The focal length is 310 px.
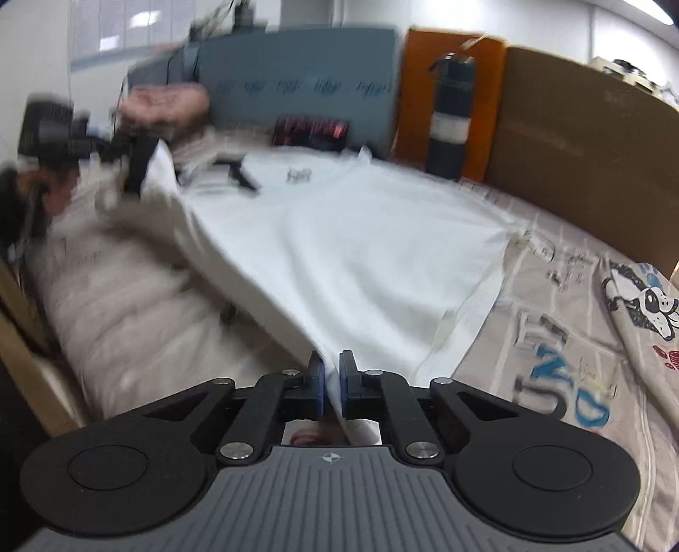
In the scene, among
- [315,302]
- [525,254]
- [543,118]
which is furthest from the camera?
[543,118]

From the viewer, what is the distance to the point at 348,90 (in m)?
0.53

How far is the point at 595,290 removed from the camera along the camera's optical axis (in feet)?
0.84

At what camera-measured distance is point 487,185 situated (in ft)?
1.70

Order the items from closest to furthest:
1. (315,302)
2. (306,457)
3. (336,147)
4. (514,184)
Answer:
(306,457) → (315,302) → (514,184) → (336,147)

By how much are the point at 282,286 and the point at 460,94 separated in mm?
418

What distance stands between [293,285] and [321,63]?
509 millimetres

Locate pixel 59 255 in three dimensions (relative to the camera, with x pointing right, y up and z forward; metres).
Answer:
(-0.312, 0.031, 0.267)

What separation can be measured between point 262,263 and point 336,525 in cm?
22.6

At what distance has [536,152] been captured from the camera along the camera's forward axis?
0.42 meters

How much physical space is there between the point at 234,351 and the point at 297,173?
0.32 metres

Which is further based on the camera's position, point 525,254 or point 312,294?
point 525,254

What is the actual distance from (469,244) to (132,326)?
308 millimetres

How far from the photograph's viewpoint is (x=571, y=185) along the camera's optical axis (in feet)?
1.30

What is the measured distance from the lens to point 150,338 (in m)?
0.19

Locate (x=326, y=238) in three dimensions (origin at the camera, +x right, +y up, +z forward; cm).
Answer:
(-0.2, 4.0, 28.7)

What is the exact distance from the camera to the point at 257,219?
1.024ft

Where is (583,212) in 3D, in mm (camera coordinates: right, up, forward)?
(434, 119, 398)

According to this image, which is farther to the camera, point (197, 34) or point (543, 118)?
point (197, 34)

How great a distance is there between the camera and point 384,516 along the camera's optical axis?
0.04 meters

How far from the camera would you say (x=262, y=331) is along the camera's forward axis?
20.1 centimetres

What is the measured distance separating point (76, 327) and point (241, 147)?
517mm

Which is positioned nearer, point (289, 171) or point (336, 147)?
point (289, 171)
